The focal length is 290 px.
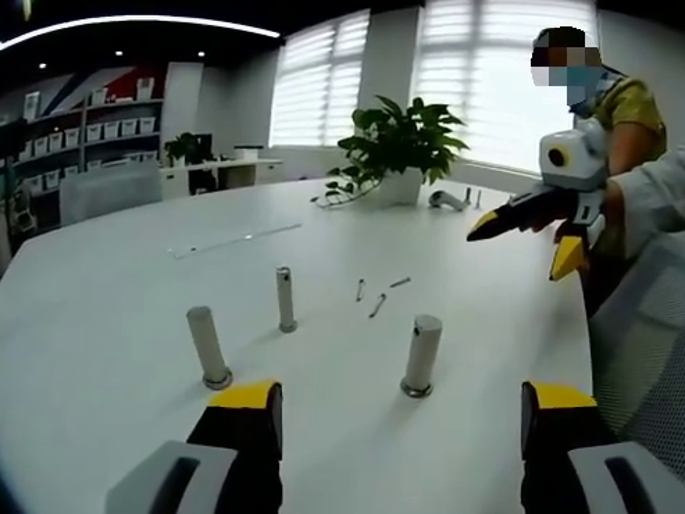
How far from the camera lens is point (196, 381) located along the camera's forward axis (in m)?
0.204

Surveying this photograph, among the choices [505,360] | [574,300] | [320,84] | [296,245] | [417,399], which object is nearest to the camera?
[417,399]

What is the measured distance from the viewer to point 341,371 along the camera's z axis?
22.9cm

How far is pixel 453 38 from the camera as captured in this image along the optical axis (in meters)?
2.029

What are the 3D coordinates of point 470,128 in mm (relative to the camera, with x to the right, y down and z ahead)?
(1060, -1122, 2172)

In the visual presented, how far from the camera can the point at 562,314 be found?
29.9cm

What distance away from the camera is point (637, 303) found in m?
0.202

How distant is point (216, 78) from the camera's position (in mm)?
4411

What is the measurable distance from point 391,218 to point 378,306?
43.7 cm

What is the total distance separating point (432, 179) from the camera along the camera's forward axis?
3.183 feet

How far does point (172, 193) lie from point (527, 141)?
3144 millimetres

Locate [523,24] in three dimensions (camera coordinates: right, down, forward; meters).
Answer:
(1.432, -2.065, 1.567)

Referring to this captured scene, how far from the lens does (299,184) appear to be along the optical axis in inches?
50.37

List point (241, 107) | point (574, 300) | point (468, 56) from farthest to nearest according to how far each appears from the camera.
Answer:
point (241, 107), point (468, 56), point (574, 300)

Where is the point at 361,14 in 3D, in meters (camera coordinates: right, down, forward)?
(0.065, -2.892, 2.626)

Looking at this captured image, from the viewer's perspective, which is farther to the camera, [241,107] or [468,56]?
[241,107]

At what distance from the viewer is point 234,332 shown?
0.271 metres

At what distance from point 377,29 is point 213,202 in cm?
288.6

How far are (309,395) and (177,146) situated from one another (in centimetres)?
337.8

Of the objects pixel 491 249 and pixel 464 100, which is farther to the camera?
pixel 464 100

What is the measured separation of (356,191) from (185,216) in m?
0.561

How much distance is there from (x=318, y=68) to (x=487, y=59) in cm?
215.1

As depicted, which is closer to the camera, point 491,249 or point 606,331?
point 606,331
